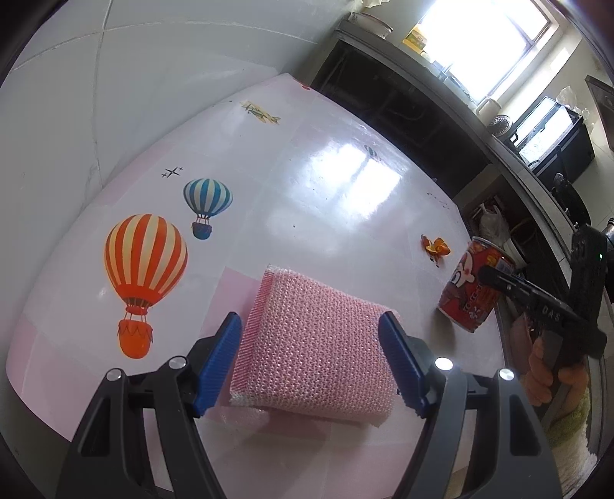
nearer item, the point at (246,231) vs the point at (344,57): point at (246,231)
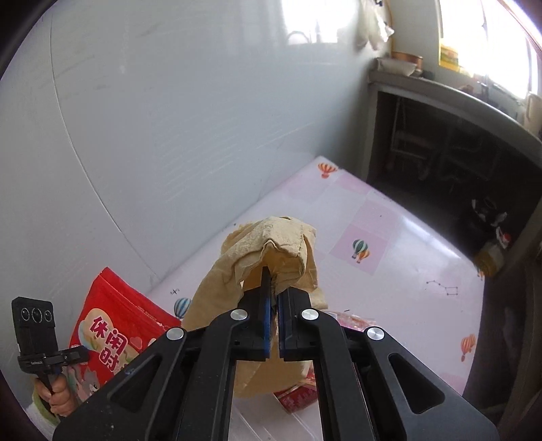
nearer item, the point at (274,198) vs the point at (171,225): point at (171,225)
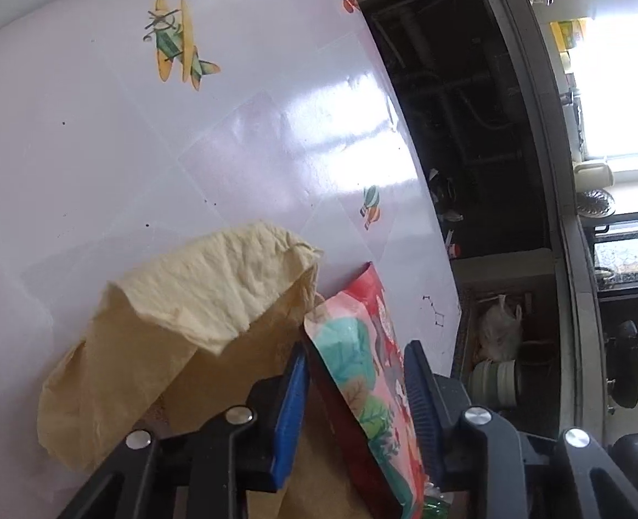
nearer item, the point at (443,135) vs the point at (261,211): point at (261,211)
